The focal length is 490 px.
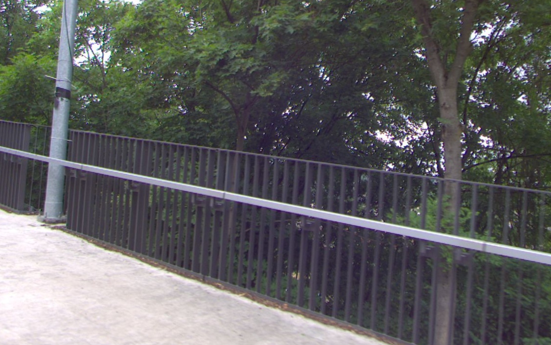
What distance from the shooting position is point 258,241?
12.0 m

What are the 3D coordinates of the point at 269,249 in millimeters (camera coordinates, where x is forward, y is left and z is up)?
(12455, 133, -1882)

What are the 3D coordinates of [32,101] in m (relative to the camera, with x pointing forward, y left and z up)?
(10.32, 5.08, 1.43)

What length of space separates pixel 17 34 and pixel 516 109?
590 inches

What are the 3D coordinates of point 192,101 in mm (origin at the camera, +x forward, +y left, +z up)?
(11292, 1918, 1581)

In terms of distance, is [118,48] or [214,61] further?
[118,48]

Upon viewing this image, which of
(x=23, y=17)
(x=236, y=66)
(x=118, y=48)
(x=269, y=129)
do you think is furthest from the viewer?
(x=23, y=17)

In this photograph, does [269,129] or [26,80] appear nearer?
[26,80]

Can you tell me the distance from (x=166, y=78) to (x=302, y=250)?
5.34m

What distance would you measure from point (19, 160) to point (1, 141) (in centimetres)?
79

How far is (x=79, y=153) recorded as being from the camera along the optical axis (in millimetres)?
6536

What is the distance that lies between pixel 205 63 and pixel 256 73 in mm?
853

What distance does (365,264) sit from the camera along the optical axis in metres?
13.9

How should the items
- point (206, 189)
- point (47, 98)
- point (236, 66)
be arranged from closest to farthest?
point (206, 189) < point (236, 66) < point (47, 98)

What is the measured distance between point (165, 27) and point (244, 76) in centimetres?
214

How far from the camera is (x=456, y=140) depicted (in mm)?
6617

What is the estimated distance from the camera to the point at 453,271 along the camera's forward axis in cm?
645

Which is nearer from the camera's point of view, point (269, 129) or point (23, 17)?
point (269, 129)

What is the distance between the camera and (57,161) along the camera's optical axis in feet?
23.2

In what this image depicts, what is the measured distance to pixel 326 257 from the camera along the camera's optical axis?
13.0 metres

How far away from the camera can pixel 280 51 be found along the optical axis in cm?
747

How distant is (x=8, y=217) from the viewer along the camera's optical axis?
23.8 feet

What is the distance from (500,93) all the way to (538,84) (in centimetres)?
360
